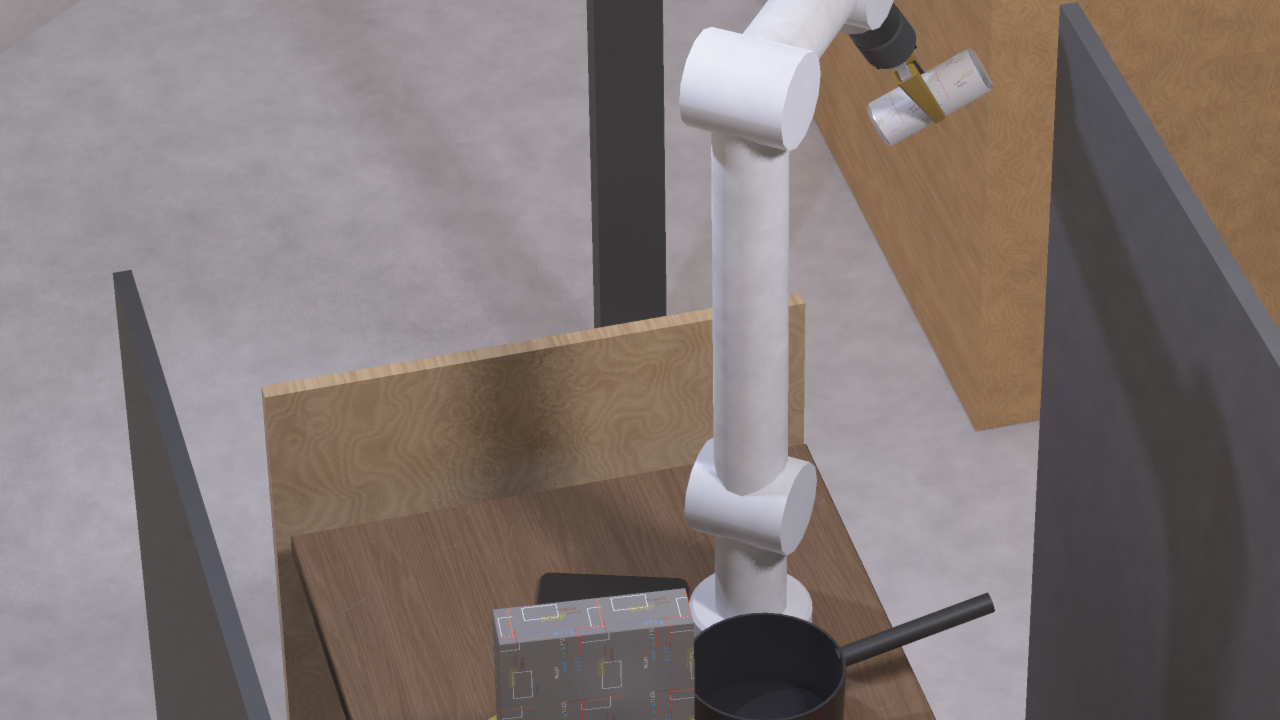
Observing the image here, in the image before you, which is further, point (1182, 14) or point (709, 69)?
point (1182, 14)

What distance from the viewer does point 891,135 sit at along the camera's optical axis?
534.8 cm

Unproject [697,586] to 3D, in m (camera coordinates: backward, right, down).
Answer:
(-5.228, 0.062, 0.244)

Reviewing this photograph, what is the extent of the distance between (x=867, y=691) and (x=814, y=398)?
5.908 feet

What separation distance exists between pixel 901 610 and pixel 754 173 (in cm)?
184.2

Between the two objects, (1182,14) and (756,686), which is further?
(1182,14)

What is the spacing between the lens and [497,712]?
4903 millimetres

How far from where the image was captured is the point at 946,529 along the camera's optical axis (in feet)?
21.929

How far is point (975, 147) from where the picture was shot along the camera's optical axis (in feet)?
21.646

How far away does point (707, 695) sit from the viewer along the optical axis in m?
5.127

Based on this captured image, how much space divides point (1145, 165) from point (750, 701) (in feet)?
2.300

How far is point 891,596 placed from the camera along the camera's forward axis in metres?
6.575

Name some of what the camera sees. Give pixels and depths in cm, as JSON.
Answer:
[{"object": "can", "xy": [945, 88], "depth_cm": 532.9}]

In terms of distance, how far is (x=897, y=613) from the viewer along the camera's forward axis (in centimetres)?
654.7

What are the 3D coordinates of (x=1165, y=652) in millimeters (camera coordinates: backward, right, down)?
(-5234, 566, 315)

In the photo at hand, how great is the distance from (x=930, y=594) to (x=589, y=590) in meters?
1.391

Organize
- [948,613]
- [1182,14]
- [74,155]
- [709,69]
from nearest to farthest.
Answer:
[709,69] → [948,613] → [1182,14] → [74,155]

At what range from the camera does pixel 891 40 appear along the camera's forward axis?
5193 millimetres
